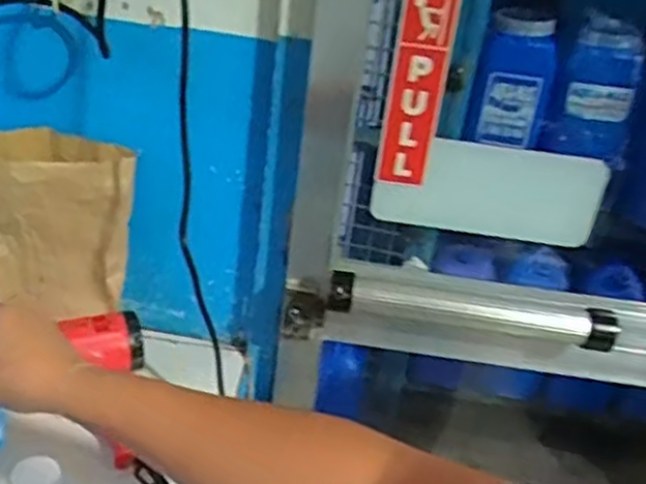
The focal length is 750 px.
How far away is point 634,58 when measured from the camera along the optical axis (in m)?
1.562

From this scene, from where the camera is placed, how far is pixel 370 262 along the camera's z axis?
85.1 cm

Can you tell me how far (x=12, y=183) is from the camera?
2.522 ft

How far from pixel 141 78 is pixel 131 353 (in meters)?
0.299

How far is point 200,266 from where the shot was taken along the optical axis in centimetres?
90.4

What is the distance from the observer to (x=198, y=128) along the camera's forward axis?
32.29 inches

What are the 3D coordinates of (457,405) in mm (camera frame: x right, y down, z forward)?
(361, 443, 2047)

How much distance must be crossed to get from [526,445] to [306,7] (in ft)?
5.562

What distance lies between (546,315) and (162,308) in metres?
0.460

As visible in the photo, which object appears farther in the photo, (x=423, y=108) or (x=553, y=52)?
(x=553, y=52)

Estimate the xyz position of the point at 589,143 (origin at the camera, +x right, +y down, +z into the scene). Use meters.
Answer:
(0.562, -0.209, 1.615)

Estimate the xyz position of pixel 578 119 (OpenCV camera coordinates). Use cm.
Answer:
(54.0, -26.0, 162.0)

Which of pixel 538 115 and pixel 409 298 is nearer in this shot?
pixel 409 298

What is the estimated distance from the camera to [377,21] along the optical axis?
63.38 inches

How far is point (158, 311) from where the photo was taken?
94.2 centimetres

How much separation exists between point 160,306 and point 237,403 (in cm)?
48.4

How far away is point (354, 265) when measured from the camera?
0.848 meters

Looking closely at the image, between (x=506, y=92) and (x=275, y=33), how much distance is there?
3.181ft

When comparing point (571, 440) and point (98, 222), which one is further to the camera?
point (571, 440)

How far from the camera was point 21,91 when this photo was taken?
0.813m

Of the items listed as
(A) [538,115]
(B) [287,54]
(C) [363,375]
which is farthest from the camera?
(C) [363,375]

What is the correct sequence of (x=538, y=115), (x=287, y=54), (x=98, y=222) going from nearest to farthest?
(x=287, y=54)
(x=98, y=222)
(x=538, y=115)

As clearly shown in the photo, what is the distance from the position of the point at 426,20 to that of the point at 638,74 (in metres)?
1.042
